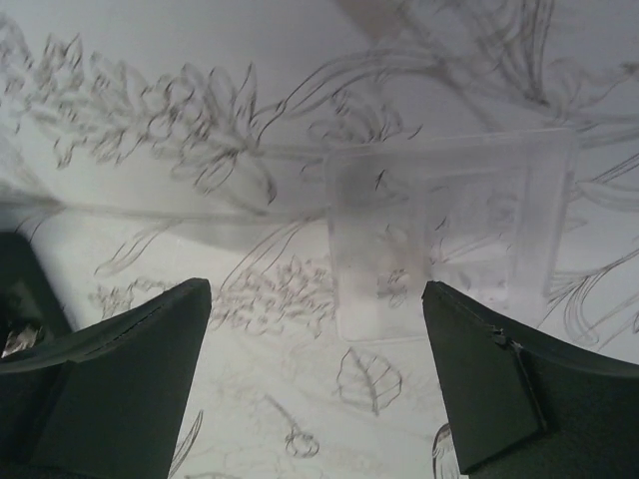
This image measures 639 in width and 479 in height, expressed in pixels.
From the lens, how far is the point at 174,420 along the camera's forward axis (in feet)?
0.379

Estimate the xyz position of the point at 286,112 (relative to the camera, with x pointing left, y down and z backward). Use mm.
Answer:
(13, -47, -143)

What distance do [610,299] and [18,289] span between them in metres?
0.265

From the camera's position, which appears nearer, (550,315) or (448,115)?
(448,115)

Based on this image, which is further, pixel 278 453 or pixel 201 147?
pixel 278 453

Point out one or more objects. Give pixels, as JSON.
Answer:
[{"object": "clear plastic lid", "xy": [449, 235]}]

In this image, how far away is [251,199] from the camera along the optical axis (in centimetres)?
15.7

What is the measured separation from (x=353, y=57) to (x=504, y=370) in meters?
0.109

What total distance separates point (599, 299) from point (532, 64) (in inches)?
4.67

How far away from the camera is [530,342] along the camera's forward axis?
8.7 centimetres

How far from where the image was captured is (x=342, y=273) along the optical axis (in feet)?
0.571

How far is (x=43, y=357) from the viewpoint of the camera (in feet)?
0.236

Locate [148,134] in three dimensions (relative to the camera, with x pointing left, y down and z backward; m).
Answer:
(0.064, -0.040, -0.144)

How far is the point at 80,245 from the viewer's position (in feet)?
0.534

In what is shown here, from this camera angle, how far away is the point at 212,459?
226mm

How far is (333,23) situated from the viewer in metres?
0.131

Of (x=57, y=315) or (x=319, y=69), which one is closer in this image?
(x=319, y=69)

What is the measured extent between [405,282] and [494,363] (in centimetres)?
8.6
